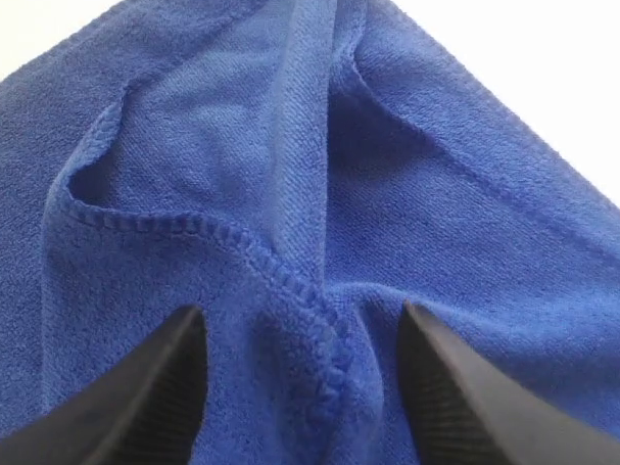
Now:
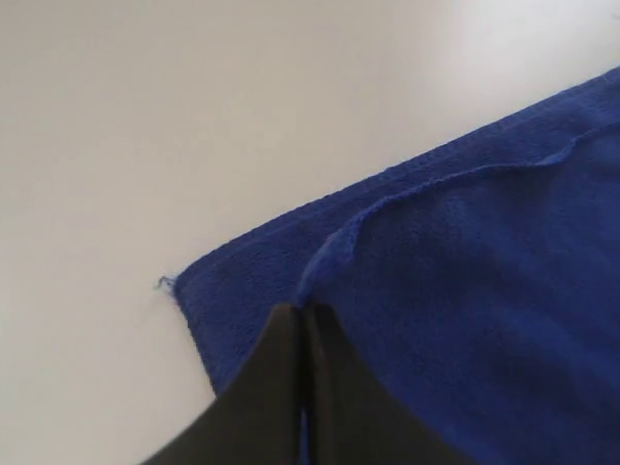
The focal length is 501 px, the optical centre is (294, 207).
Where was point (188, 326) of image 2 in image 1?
out of view
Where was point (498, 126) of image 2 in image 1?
[45, 57]
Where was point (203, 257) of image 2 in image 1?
out of view
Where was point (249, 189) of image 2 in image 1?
out of view
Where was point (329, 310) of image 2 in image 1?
on the gripper
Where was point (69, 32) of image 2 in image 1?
out of view
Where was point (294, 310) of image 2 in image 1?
on the gripper
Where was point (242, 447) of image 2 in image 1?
on the gripper
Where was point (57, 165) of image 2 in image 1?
out of view
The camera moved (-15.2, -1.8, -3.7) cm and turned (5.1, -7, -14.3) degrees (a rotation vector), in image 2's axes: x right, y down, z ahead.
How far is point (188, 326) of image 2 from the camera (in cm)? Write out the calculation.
Same point in image 1: out of view, so can't triangulate
Depth ~ 21.3 cm
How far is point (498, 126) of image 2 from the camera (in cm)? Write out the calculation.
Same point in image 1: (45, 57)
Lens distortion: small
With the camera's turn undone = (45, 57) rotated by (-5.1, 7, 14.3) degrees = (157, 65)
Parallax in x = 157 - 498 = -341 px
Pixels from centre = 157 - 294 = -137 px
Depth = (focal length * move right - pixels from centre * move ahead) / parallax = (501 * (-15.2) - (-137) * (-3.7)) / (-341) = (-7615.2 - 506.9) / (-341) = -8122.1 / (-341) = 23.8 cm
